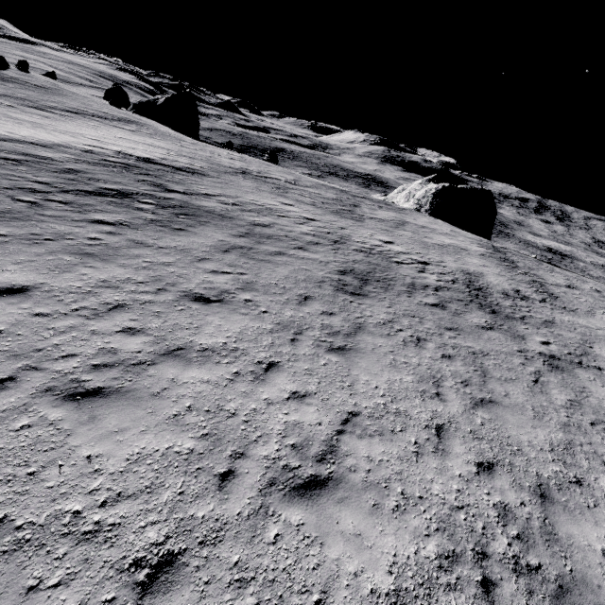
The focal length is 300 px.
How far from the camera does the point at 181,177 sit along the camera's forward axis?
68.0 feet

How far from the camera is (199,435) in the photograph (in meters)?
5.22

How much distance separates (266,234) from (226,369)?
10.0 metres

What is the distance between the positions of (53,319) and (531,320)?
19017 millimetres

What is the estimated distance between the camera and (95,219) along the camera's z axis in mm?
11508

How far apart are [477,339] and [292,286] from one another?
7.43 metres

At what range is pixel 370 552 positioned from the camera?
14.3 feet

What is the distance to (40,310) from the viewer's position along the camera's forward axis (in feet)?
22.2

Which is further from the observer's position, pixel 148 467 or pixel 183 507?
pixel 148 467

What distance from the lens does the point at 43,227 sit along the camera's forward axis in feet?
32.7

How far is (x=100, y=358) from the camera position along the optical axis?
239 inches

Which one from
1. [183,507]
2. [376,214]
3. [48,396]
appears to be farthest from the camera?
[376,214]

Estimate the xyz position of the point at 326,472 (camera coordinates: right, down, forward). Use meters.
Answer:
(0.42, 2.95, 5.26)

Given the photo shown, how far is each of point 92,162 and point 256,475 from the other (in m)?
20.7

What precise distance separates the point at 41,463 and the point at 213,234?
10648 millimetres

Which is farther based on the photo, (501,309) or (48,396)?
(501,309)

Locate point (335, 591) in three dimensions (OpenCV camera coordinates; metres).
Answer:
(0.42, 3.70, 3.87)

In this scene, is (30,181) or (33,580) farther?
(30,181)

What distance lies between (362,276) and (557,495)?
9843 mm

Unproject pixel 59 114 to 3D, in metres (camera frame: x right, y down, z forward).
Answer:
(-22.24, -17.15, 27.64)

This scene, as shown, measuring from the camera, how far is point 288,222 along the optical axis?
60.8 feet

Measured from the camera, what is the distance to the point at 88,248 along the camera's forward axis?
31.6 feet

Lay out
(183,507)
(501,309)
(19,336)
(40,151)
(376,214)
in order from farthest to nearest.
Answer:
(376,214) > (40,151) > (501,309) > (19,336) > (183,507)
